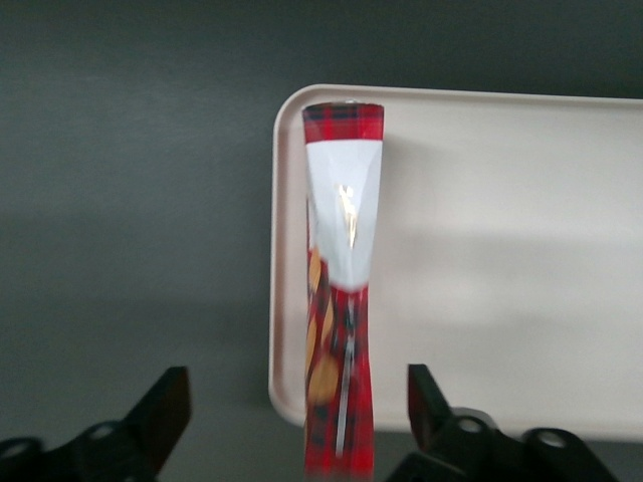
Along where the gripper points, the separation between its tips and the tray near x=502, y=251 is 14.1 centimetres.
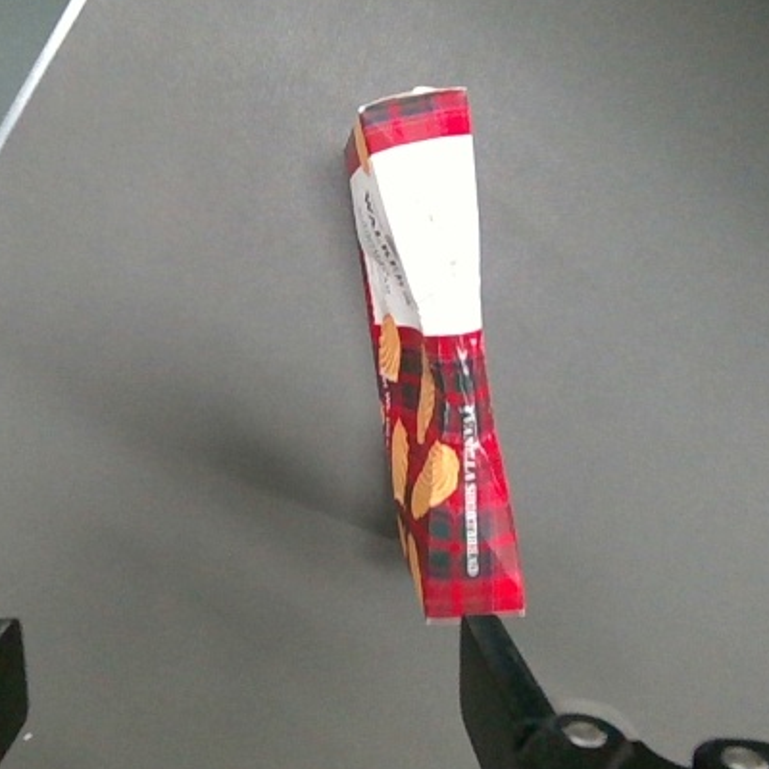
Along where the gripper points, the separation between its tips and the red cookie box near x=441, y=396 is 13.7 centimetres.
